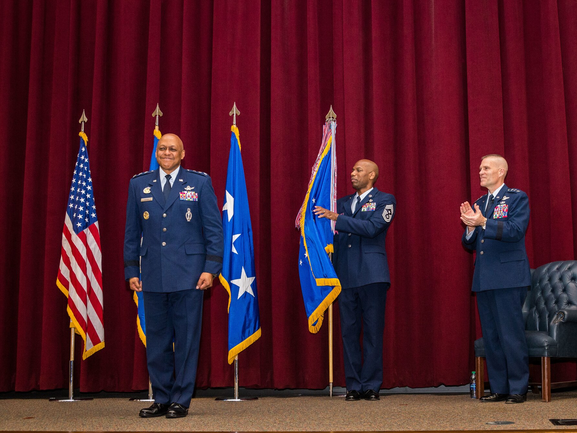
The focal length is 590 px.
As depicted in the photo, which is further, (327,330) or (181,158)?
(327,330)

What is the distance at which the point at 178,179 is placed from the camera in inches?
139

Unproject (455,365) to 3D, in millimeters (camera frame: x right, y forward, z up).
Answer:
(1337, 4714, -1190)

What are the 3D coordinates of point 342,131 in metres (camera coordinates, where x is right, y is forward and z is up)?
(0.47, 5.18, 0.75)

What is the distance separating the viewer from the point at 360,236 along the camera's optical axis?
174 inches

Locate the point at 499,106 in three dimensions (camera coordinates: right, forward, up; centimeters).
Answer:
(178, 496, 93)

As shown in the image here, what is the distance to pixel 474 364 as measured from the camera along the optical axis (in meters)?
4.77

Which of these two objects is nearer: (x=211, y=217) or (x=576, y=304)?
(x=211, y=217)

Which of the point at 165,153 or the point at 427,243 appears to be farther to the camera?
the point at 427,243

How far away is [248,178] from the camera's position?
512cm

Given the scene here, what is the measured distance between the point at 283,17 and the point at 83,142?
209cm

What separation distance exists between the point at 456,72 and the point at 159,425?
3.73 m

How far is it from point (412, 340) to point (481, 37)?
104 inches

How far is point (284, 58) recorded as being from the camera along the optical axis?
5318mm

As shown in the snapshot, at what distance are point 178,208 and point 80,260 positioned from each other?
5.70 feet

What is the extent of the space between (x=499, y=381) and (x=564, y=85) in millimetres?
2687

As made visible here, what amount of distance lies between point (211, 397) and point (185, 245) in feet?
6.41

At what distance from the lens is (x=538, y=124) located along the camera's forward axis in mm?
5040

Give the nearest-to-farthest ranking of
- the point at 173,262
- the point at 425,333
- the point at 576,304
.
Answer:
the point at 173,262 < the point at 576,304 < the point at 425,333

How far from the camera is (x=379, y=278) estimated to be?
4240mm

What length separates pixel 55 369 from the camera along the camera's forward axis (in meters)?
5.09

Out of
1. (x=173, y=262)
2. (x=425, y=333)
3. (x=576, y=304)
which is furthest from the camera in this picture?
(x=425, y=333)

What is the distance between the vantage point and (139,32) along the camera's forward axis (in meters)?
5.56
